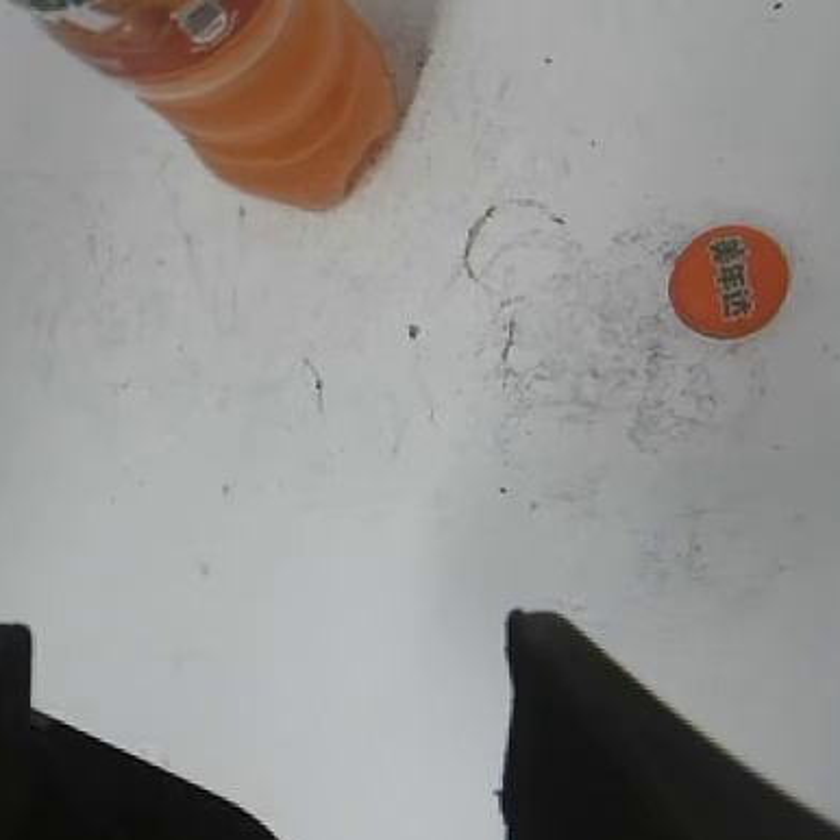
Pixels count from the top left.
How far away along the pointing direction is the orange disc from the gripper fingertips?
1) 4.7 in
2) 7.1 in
2)

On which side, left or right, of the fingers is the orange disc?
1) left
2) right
2)

